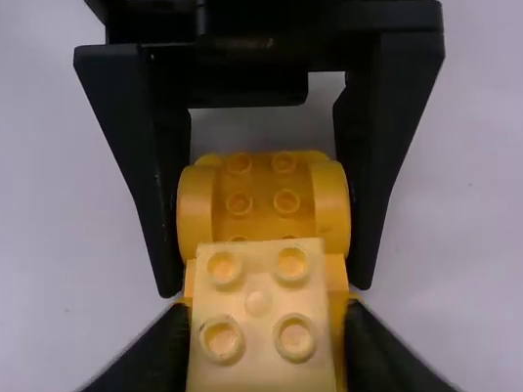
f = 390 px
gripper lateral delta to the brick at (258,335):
left by 0.2 cm
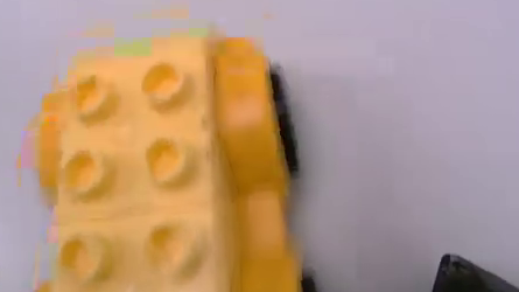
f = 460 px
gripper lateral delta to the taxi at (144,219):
left by 1.2 cm
